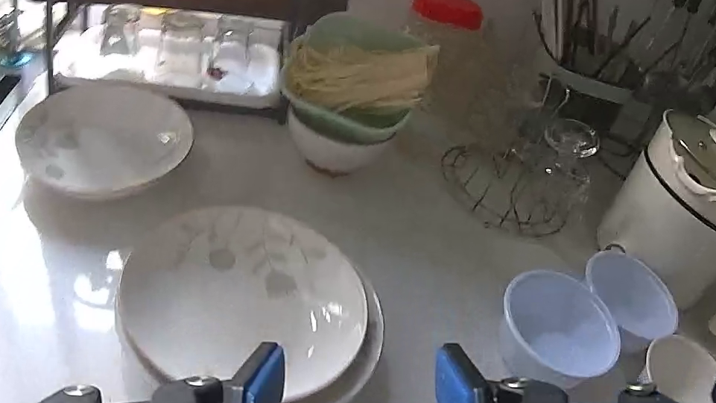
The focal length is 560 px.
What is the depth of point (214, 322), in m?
0.419
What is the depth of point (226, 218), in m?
0.463
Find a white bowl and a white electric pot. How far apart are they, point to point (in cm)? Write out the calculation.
White bowl: at (331, 156), depth ≈ 55.9 cm
White electric pot: at (691, 204), depth ≈ 51.5 cm
Difference in the image plane ≈ 37.7 cm
Depth difference = 55.9 - 51.5 = 4.4 cm
Total distance = √(difference in the image plane² + depth difference²) = √(37.7² + 4.4²) = 38.0 cm
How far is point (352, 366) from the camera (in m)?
0.394
